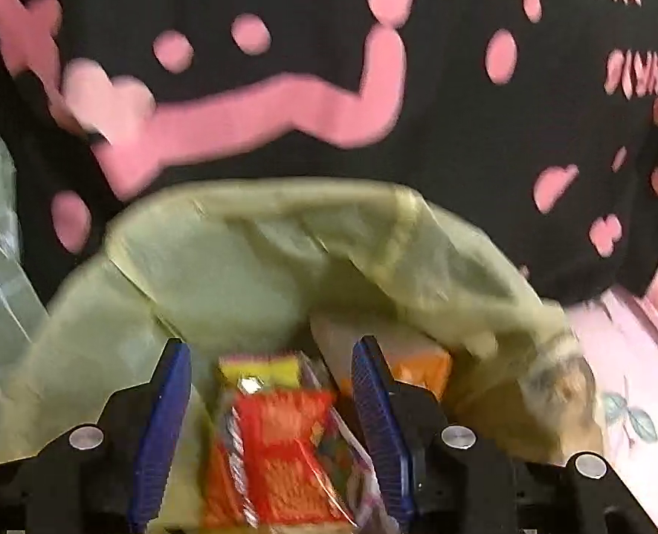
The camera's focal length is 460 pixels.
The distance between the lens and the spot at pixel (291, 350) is 27.9 cm.
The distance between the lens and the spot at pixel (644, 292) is 68.9 cm.
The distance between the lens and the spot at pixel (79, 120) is 20.7 cm.
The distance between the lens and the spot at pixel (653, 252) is 67.8 cm.
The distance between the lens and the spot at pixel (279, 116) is 26.0 cm.
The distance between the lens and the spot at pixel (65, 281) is 27.5 cm.
